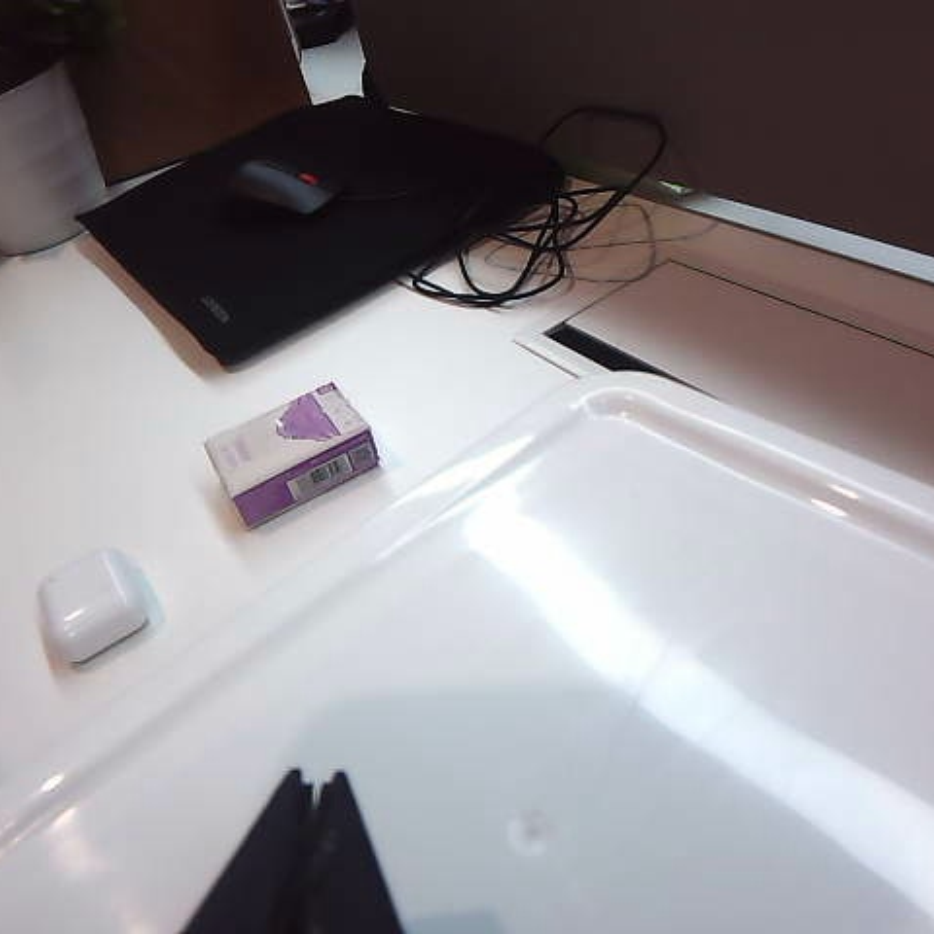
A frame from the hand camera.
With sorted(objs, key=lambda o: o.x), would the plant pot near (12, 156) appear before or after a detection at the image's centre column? before
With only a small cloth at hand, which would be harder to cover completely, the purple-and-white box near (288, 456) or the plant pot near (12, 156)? the plant pot
